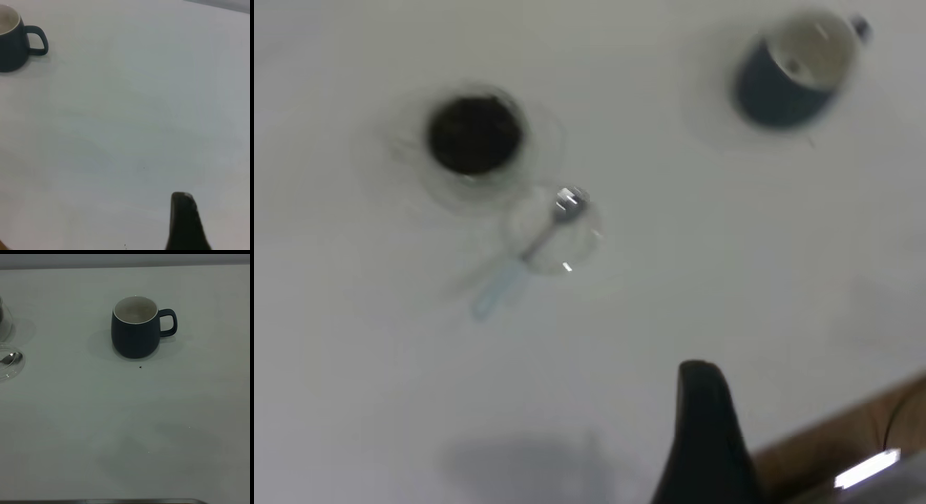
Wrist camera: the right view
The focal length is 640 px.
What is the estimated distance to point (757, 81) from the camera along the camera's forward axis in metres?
0.57

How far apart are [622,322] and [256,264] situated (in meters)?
0.32

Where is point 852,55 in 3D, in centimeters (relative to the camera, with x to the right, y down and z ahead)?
(21.5, -17.3, 54.8)

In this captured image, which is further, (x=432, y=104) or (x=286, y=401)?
(x=432, y=104)

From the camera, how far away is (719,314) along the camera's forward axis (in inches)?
22.62

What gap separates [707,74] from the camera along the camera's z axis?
63.9 cm

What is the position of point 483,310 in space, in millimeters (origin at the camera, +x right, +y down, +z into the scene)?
(-99, 44, 561)

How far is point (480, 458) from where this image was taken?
528mm

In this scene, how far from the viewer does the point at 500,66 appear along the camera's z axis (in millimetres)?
626

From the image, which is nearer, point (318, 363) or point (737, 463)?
point (737, 463)

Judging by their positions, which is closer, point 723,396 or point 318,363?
point 723,396

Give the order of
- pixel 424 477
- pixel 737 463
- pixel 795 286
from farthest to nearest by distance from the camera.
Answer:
pixel 795 286 → pixel 424 477 → pixel 737 463

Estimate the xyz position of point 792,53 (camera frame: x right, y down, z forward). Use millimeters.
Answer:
(165, -174, 546)

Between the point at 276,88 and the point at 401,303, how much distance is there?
0.24 m

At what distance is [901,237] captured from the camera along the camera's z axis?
1.992 ft

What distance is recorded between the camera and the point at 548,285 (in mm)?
571

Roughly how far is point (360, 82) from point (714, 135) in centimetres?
33.9

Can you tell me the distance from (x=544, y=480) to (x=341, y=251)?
263mm

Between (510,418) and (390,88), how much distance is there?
1.074ft

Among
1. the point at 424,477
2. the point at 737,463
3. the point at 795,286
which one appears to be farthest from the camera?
the point at 795,286

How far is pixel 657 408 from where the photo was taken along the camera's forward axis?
1.800 feet

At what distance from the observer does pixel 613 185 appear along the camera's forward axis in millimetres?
601

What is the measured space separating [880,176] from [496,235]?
369 mm
